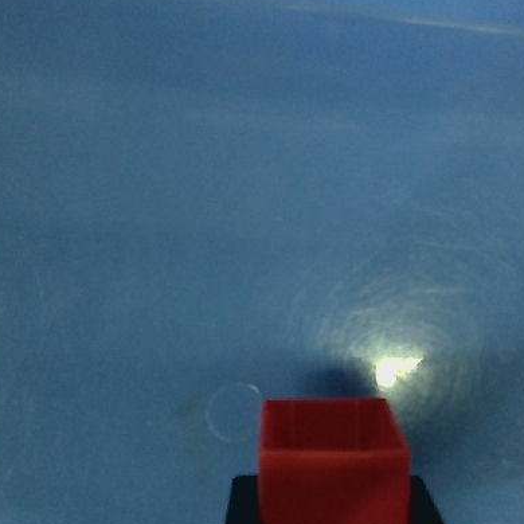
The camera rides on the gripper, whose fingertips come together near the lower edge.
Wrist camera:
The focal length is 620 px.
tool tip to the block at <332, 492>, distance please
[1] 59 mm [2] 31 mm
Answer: 2
